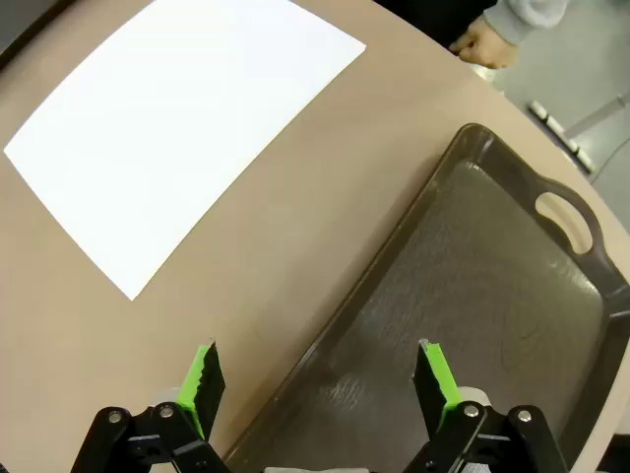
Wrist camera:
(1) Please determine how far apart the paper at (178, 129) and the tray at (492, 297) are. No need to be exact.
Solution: Best guess: 0.29 m.
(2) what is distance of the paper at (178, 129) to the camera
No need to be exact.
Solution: That's 0.26 m.
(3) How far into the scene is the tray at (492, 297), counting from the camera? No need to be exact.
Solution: Around 0.27 m.
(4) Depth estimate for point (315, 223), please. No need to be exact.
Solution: 0.26 m, roughly.
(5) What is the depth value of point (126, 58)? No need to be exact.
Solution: About 0.26 m from the camera.
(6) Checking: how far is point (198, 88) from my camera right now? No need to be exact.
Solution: Depth: 0.27 m.
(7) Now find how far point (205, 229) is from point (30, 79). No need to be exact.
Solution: Estimated: 0.27 m.
